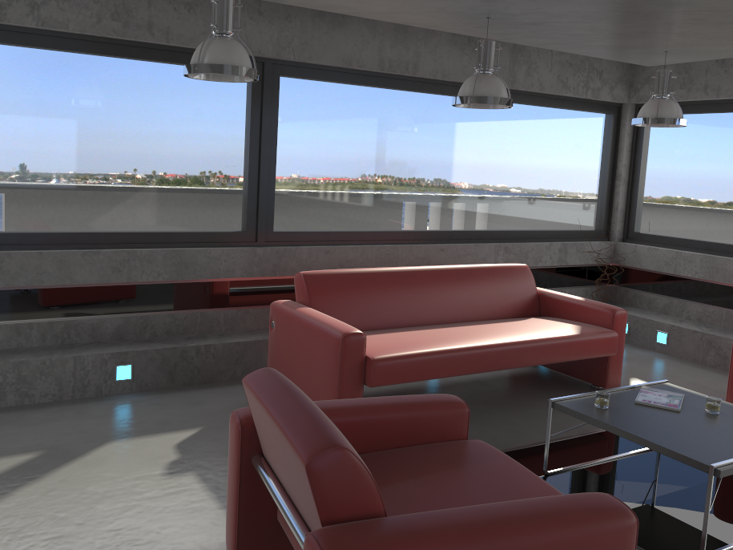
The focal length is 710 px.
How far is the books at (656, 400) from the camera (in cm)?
405.3
